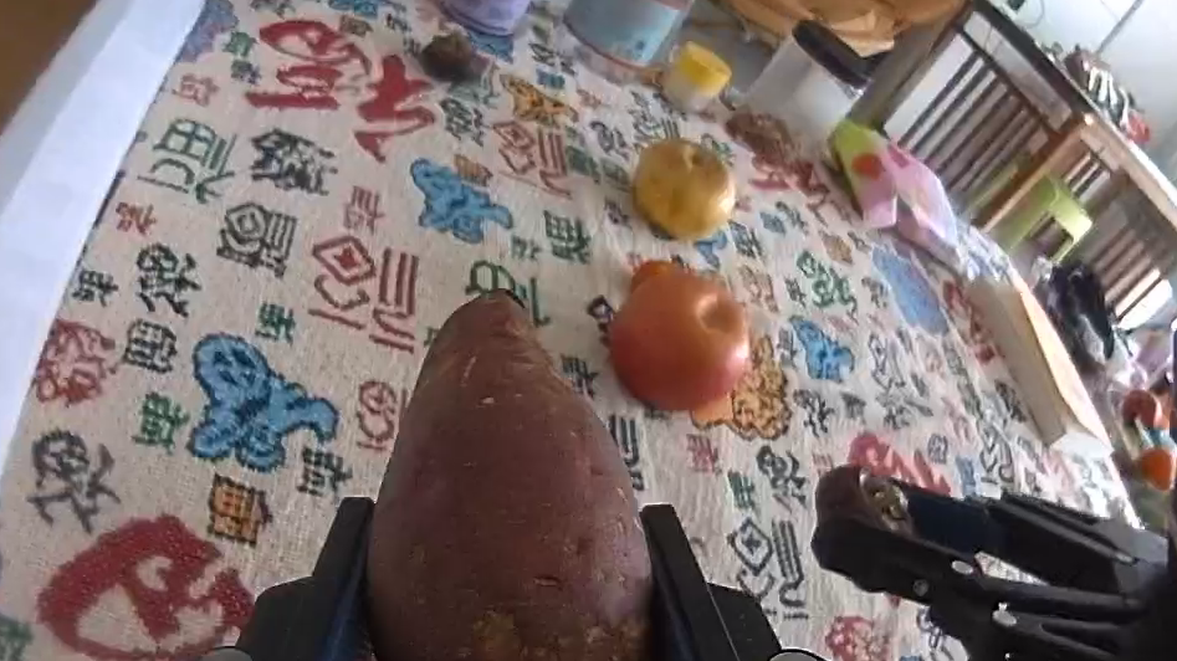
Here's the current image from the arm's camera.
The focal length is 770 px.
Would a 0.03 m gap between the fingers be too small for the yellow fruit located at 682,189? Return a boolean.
True
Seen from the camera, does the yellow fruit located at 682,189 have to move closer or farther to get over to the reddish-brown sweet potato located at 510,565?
closer
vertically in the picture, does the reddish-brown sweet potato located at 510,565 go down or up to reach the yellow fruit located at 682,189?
up
